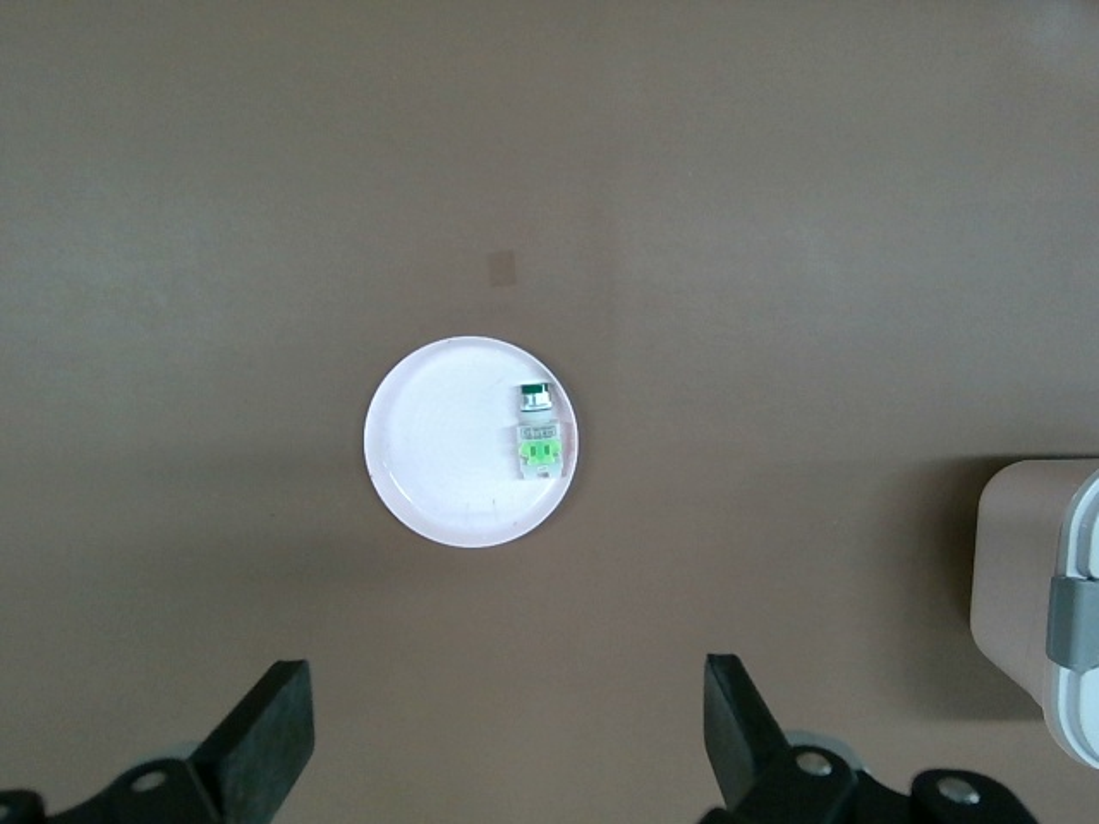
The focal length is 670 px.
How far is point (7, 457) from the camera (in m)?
0.583
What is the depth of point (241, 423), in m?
0.586
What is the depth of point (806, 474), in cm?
60.5
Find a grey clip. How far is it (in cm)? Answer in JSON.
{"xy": [1074, 596], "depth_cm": 46.2}
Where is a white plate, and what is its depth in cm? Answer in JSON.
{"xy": [440, 447], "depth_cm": 58.9}
